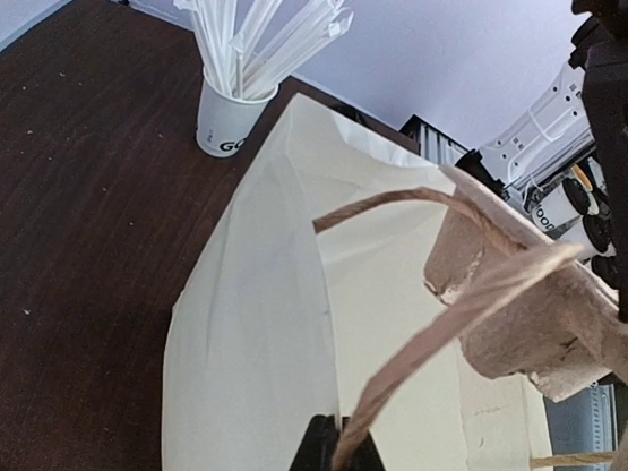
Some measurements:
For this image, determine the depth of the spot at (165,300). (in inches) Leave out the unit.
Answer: 14
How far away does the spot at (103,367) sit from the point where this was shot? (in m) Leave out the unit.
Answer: 0.30
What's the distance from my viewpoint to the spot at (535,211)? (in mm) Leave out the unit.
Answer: 729
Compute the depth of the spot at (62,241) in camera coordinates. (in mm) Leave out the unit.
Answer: 336
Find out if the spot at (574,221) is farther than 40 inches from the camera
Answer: no
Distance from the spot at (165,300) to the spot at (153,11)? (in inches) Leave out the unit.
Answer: 22
